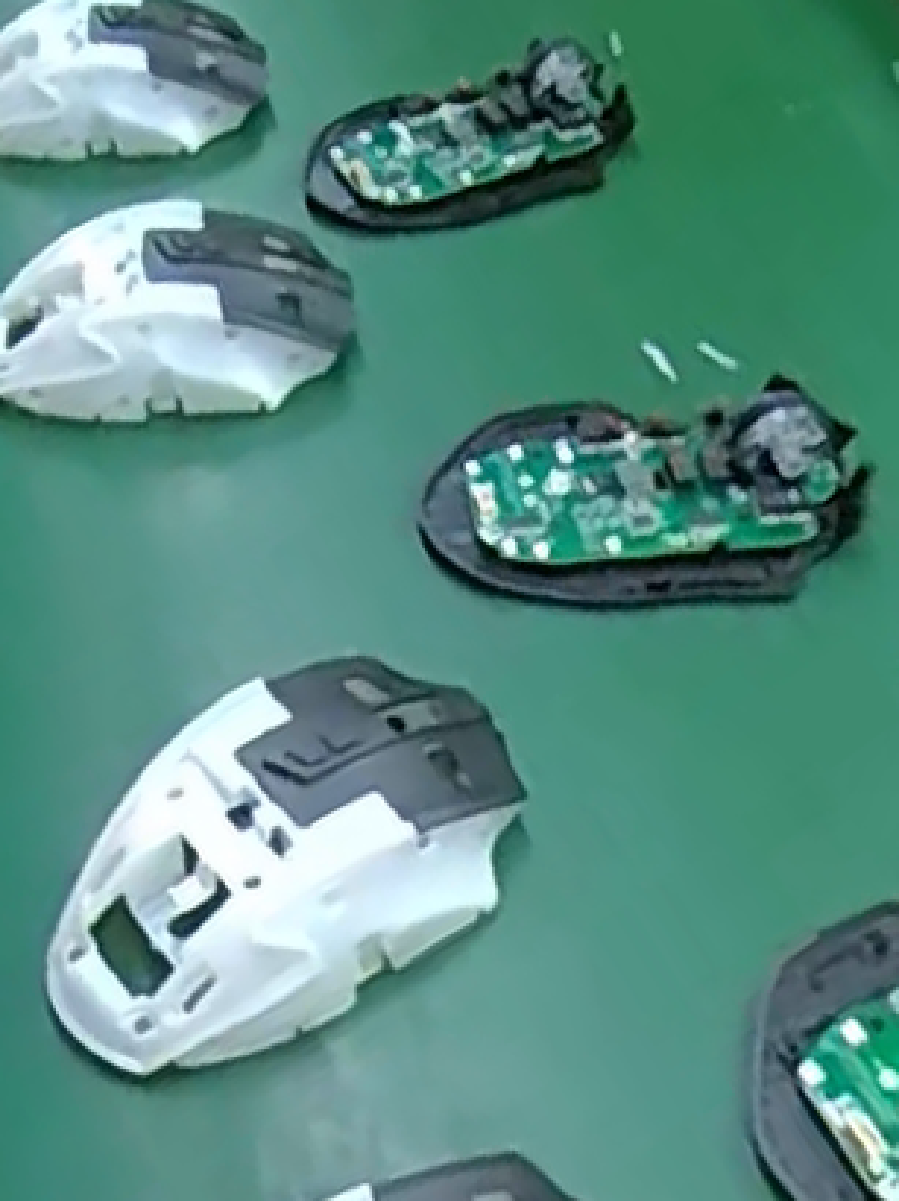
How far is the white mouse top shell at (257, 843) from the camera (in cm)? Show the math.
Edges: (49, 1009), (490, 713)
True size ≈ 11.9 cm
Size in pixels = √((490 − 49)² + (1009 − 713)²) = 531 px
Focal length ≈ 1750 px
Distance = focal length × true size ÷ size in pixels = 1750 × 11.9 ÷ 531 = 39.2 cm
